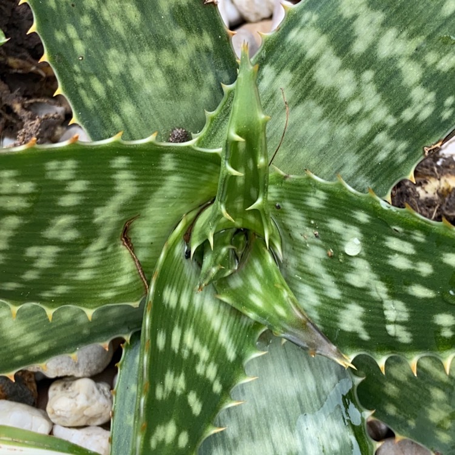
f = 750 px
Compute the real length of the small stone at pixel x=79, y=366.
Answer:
4.6 cm
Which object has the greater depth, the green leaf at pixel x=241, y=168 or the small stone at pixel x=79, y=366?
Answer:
the small stone
